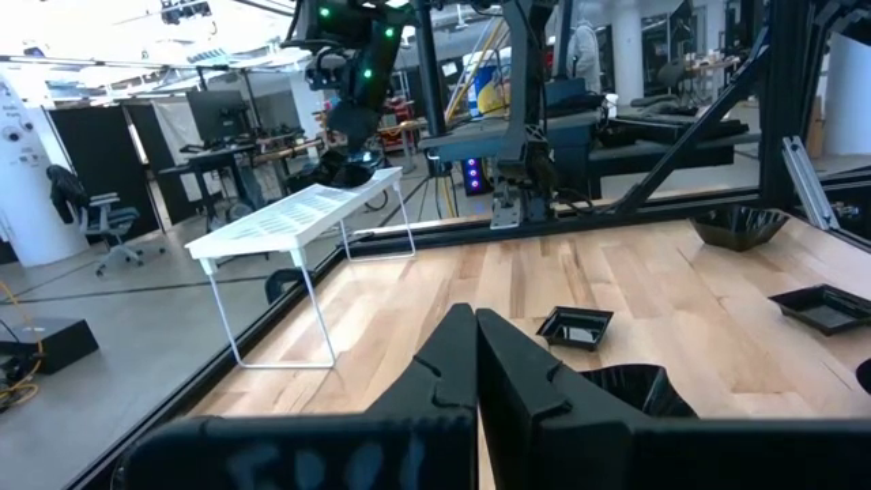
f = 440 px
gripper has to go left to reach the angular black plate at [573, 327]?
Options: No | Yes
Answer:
No
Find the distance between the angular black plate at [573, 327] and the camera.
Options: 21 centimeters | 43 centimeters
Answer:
43 centimeters
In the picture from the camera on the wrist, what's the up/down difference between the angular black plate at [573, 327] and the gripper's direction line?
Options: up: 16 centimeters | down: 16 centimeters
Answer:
down: 16 centimeters
